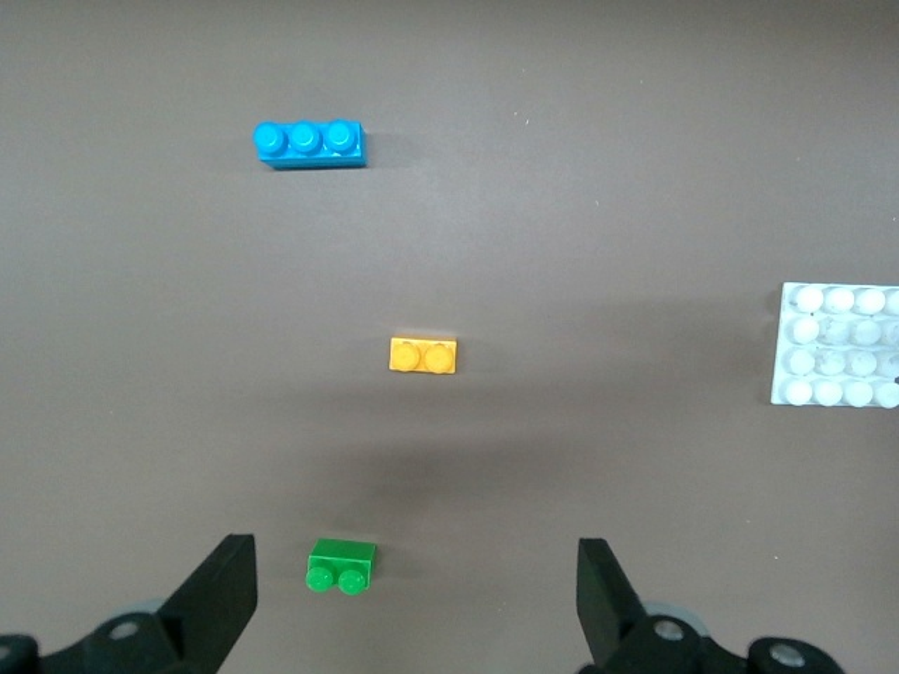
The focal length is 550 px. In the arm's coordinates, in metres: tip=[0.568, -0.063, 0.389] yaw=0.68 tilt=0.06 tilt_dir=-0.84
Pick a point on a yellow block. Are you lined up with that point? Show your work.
Yellow block: pixel (431, 357)
Where the gripper would land: (441, 352)
Error right in the picture: about -0.010 m
Error up in the picture: about -0.005 m
Picture right, in the arm's axes = (cos(yaw), sin(yaw)) = (cos(0.68), sin(0.68)) = (0.778, 0.629)
Picture up, in the arm's axes = (-sin(yaw), cos(yaw)) = (-0.629, 0.778)
Move = error right * picture right + error up * picture up = -0.010 * (0.778, 0.629) + (-0.005) * (-0.629, 0.778) = (-0.005, -0.010) m
Goal = tip + move = (0.568, -0.063) + (-0.005, -0.010) = (0.563, -0.073) m
Distance to move = sqrt((-0.005)^2 + (-0.010)^2) = 0.011 m
Lined up (within 0.02 m)? 0.011 < 0.02, so yes
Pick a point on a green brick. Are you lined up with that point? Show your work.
Green brick: pixel (339, 562)
Where the gripper would land: (441, 352)
Error right in the picture: about -0.110 m
Error up in the picture: about -0.214 m
Picture right, in the arm's axes = (cos(yaw), sin(yaw)) = (cos(0.68), sin(0.68)) = (0.778, 0.629)
Picture up, in the arm's axes = (-sin(yaw), cos(yaw)) = (-0.629, 0.778)
Move = error right * picture right + error up * picture up = -0.110 * (0.778, 0.629) + (-0.214) * (-0.629, 0.778) = (0.049, -0.236) m
Goal = tip + move = (0.568, -0.063) + (0.049, -0.236) = (0.617, -0.299) m
Distance to move = sqrt(0.049^2 + (-0.236)^2) = 0.241 m
Lined up (within 0.02 m)? 0.241 >= 0.02, so no
